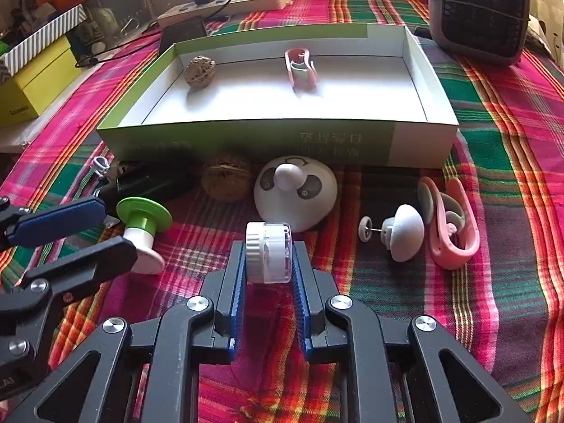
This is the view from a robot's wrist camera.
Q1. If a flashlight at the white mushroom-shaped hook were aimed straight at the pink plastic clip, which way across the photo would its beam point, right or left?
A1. left

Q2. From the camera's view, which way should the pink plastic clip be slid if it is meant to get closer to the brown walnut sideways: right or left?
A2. left

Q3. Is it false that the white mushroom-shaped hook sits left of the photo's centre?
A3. yes

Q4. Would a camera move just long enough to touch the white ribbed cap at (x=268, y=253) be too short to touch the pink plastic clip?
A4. yes

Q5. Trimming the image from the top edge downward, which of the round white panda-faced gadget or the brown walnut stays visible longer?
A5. the round white panda-faced gadget

